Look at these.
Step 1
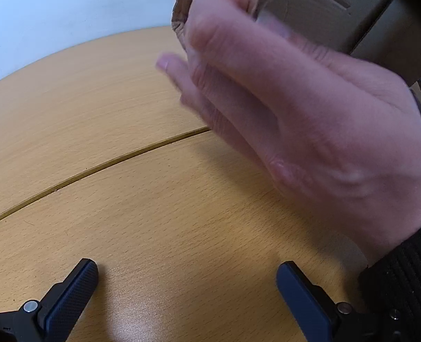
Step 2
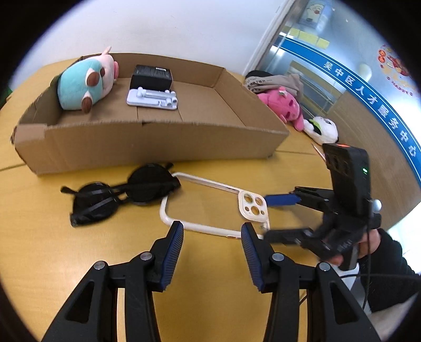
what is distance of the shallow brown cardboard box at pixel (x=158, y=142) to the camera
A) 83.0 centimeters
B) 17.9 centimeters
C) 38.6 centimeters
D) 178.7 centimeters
B
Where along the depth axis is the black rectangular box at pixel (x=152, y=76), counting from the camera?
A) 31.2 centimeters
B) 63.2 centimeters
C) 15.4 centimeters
A
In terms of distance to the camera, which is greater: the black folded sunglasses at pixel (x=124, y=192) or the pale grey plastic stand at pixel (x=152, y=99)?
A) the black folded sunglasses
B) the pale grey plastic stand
B
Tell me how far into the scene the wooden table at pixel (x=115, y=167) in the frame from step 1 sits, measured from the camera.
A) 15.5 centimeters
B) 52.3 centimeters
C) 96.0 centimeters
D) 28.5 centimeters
A
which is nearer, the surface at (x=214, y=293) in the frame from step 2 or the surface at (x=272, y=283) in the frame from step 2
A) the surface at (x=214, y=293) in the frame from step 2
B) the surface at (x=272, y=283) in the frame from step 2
B
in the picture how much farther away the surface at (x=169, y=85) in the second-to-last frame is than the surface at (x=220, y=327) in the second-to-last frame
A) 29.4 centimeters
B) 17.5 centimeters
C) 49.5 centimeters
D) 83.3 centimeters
B
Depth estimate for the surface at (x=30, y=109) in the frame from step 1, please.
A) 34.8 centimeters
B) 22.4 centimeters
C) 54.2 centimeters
B
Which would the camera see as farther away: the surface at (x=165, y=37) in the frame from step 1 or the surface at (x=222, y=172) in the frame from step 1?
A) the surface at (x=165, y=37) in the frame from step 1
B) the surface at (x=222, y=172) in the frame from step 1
A
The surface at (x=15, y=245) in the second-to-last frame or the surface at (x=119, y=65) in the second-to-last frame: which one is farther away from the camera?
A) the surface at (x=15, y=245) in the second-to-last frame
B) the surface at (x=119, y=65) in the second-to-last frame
B
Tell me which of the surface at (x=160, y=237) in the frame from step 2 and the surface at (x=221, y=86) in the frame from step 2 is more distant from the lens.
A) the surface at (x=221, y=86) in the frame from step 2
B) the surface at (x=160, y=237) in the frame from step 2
A
